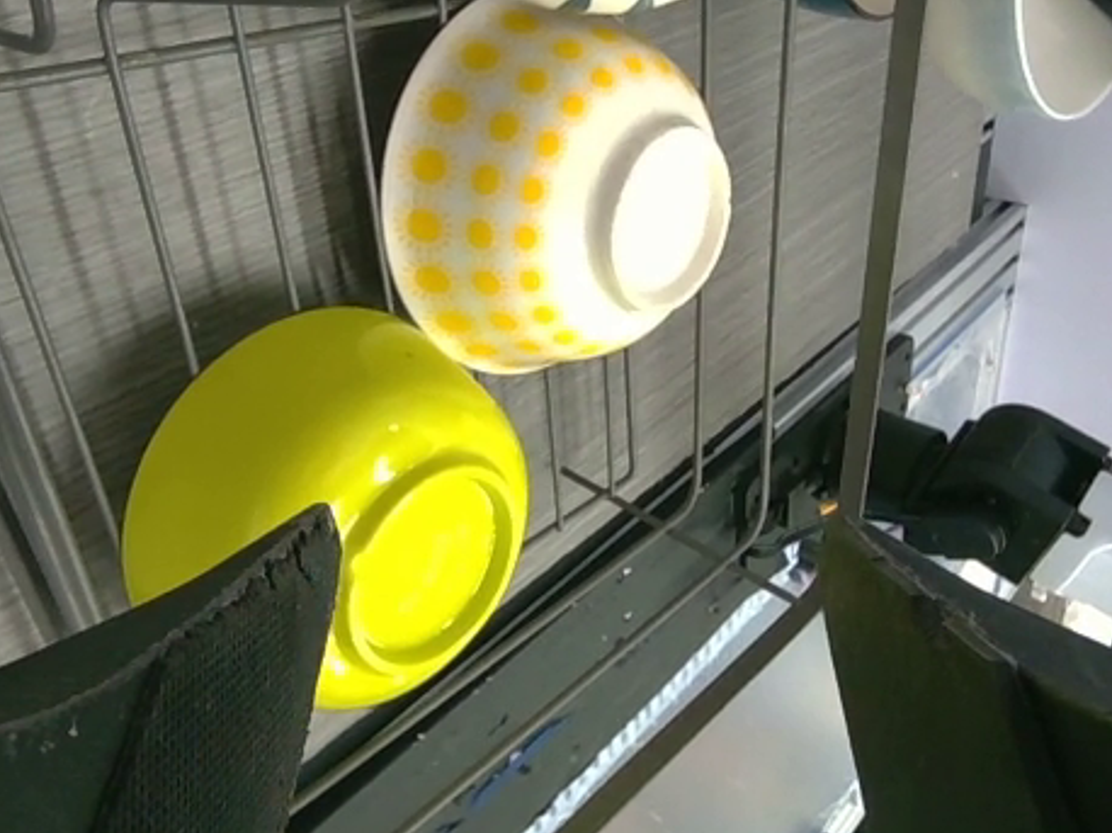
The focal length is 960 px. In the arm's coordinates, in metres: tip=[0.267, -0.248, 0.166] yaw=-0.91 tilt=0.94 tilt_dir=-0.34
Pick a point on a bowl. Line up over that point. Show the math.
Bowl: at (333, 409)
Spot straight below the gripper: (133, 309)
Error right in the image ≈ 0.017 m
Error up in the image ≈ -0.016 m
Image right, in the arm's axes = (cos(yaw), sin(yaw)) = (cos(-0.91), sin(-0.91)) = (0.614, -0.790)
Image up, in the arm's axes = (-sin(yaw), cos(yaw)) = (0.790, 0.614)
Move = error right · image right + error up · image up = 0.017 · (0.614, -0.790) + (-0.016) · (0.790, 0.614) = (-0.002, -0.023) m
New position = tip + move = (0.267, -0.248) + (-0.002, -0.023) = (0.265, -0.271) m
Length of the move = √((-0.002)² + (-0.023)²) = 0.023 m
Already lined up (within 0.02 m)? 0.023 ≥ 0.02, so no
